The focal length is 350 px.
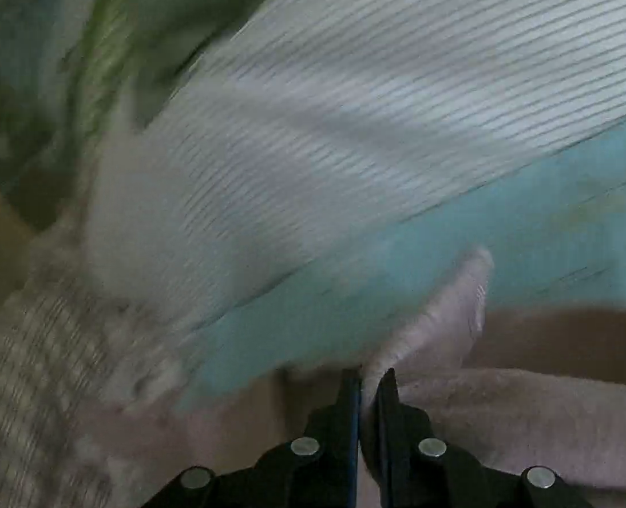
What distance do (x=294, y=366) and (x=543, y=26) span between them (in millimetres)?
394

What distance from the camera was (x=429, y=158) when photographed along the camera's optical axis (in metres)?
0.298

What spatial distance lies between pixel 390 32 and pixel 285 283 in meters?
0.331

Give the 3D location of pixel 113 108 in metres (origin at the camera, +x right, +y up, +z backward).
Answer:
(-0.288, 0.210, -0.414)

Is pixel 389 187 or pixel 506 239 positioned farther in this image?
pixel 389 187

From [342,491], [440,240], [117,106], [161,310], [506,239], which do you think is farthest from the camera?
[161,310]

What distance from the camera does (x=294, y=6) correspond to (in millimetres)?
243

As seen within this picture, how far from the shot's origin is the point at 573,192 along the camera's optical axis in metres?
0.200

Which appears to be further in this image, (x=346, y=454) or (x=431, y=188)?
(x=431, y=188)

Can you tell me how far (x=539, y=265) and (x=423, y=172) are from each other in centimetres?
14.6

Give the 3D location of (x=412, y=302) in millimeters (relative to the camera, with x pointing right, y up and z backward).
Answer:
(83, -40, -287)

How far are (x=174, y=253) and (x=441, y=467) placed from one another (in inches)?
20.10

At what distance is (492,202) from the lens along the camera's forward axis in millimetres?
268

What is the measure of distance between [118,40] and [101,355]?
666 mm

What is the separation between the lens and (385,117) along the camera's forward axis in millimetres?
285

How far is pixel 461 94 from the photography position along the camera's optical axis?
24.9cm

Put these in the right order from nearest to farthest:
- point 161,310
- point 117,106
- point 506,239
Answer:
point 506,239 < point 117,106 < point 161,310

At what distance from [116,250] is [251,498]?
2.041 ft

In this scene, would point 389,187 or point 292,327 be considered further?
point 292,327

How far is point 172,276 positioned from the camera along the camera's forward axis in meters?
0.563

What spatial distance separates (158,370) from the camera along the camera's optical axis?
25.64 inches

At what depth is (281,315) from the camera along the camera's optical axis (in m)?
0.439

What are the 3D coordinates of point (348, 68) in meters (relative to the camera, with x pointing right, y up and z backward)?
(0.024, 0.155, -0.266)
